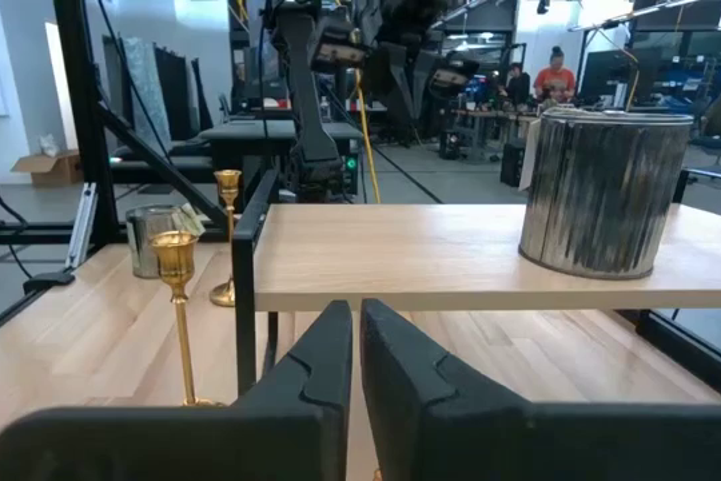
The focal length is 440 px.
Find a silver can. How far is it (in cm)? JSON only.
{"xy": [610, 152], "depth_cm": 23.2}
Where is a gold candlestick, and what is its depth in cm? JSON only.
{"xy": [222, 294], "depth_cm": 56.5}
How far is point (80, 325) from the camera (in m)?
0.489
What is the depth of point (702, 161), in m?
2.907
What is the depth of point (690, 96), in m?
3.138
